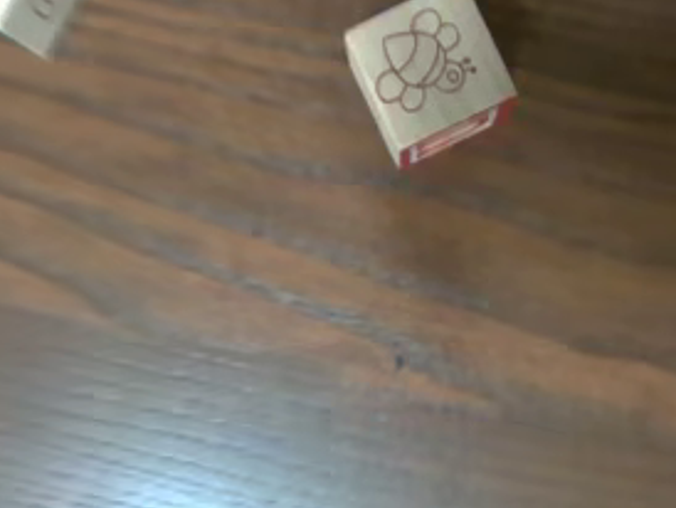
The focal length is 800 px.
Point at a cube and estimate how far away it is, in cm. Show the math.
Location: (425, 62)
Edges: (366, 103), (491, 44)
Size in the image = √((491 − 366)² + (103 − 44)²) = 138 px
Real size ≈ 3.1 cm
Distance from the camera = focal length × real size / size in the image = 800 × 3.1 / 138 = 18.0 cm
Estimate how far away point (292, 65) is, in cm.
21.3
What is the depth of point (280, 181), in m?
0.21
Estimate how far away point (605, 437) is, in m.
0.20
